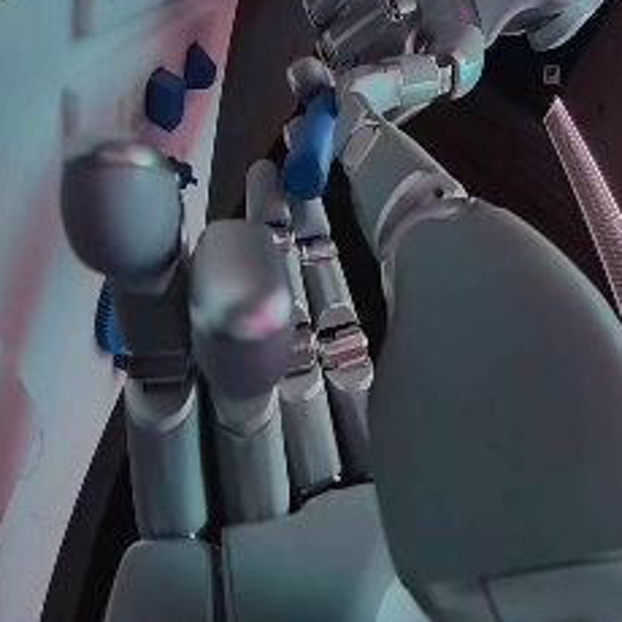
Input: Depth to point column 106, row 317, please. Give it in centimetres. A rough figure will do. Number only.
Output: 22
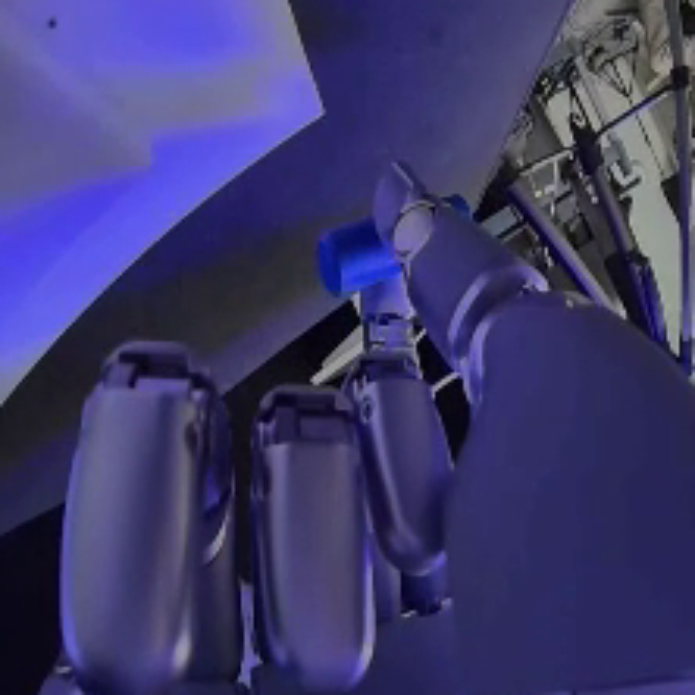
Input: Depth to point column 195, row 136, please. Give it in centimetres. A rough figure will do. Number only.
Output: 13
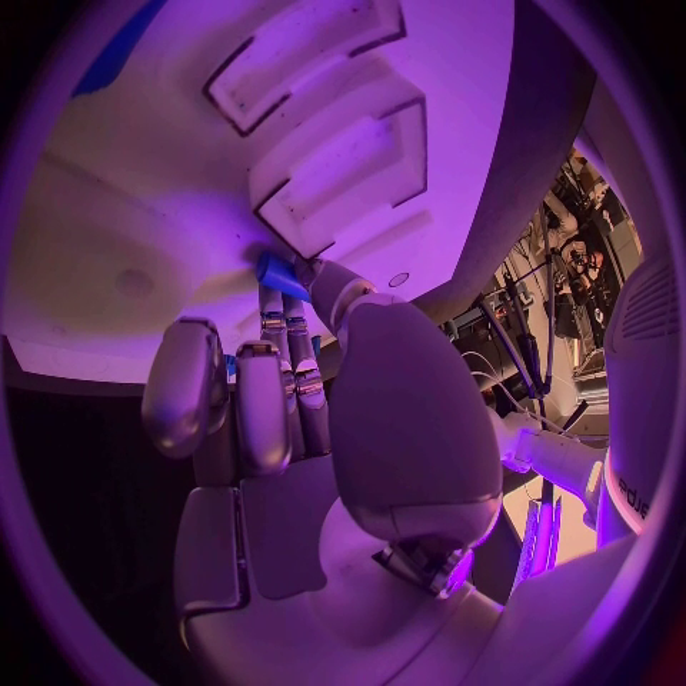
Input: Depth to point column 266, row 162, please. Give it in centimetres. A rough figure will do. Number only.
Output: 6
